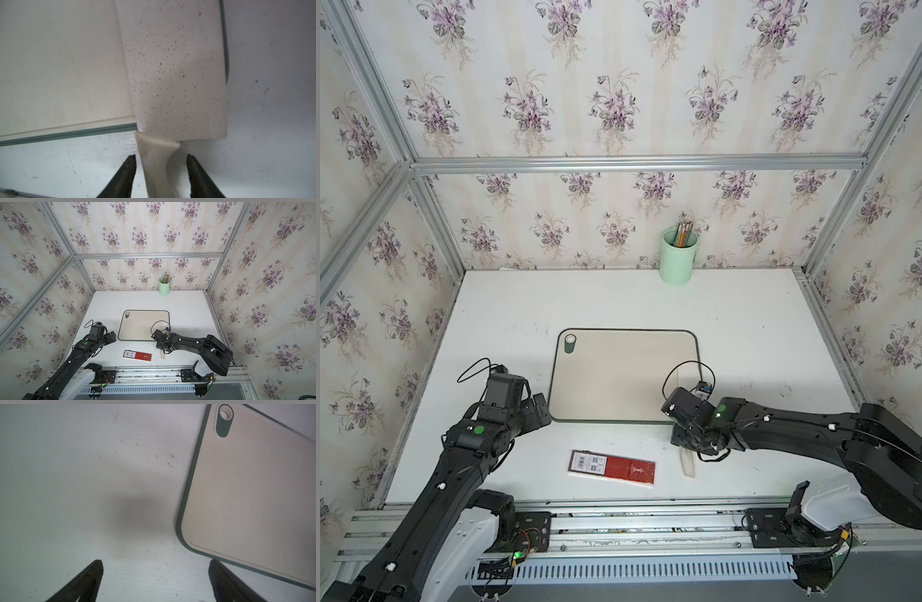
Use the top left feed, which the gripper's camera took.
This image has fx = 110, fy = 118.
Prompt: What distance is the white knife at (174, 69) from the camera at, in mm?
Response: 79 millimetres

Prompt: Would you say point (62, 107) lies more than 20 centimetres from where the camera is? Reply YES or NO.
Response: NO

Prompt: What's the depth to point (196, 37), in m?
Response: 0.073 metres

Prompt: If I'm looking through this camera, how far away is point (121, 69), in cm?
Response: 9.2 centimetres

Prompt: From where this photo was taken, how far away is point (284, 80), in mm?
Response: 75 millimetres

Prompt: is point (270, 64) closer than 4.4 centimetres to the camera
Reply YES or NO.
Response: NO

